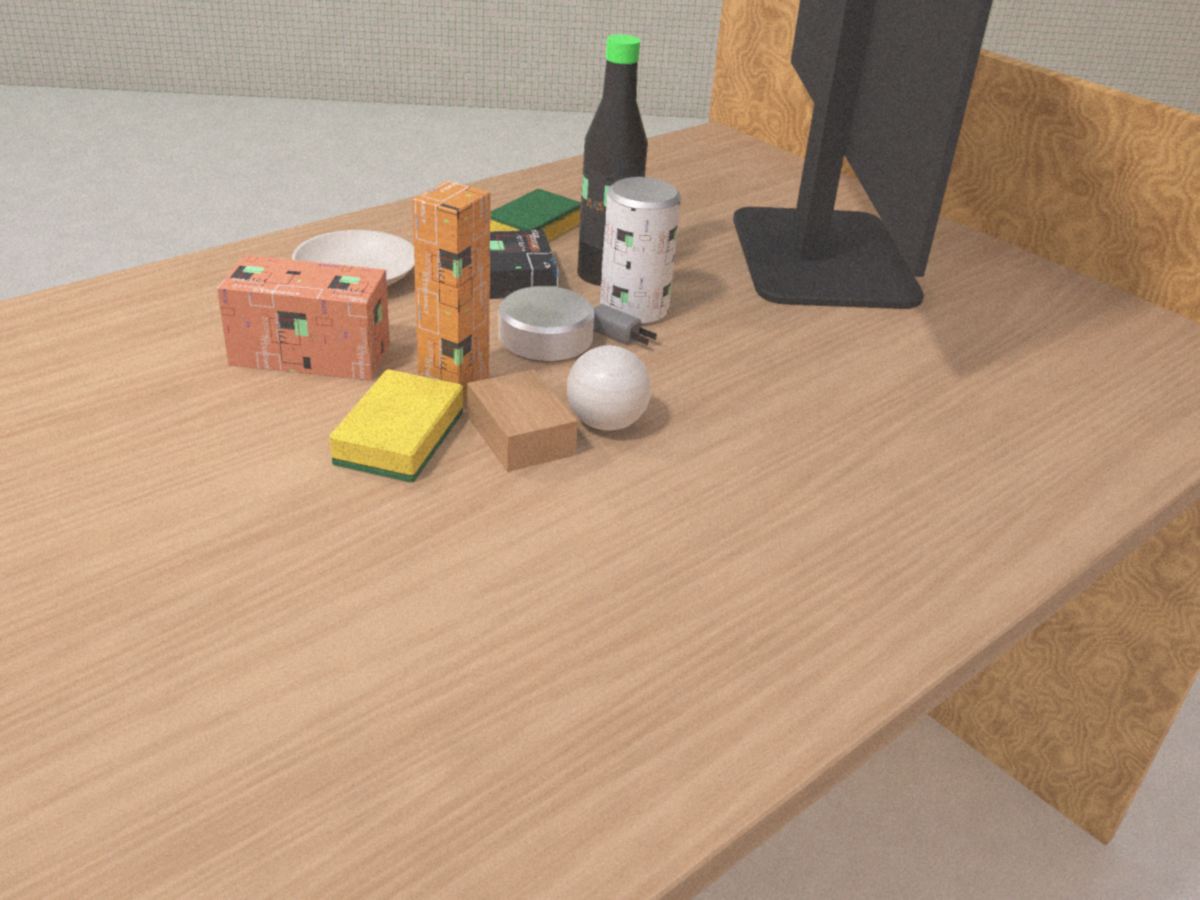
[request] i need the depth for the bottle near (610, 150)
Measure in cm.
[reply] approximately 104.6 cm
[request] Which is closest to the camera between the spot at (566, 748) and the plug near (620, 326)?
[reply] the spot at (566, 748)
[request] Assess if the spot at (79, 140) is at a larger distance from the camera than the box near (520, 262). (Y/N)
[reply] Y
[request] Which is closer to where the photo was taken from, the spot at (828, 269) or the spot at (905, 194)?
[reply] the spot at (905, 194)
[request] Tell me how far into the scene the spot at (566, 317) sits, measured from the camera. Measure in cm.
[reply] approximately 99.6 cm
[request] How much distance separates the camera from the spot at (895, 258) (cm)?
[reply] approximately 119.8 cm
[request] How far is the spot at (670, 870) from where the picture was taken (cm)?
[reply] approximately 59.0 cm
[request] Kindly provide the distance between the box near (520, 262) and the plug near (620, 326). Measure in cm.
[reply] approximately 13.3 cm
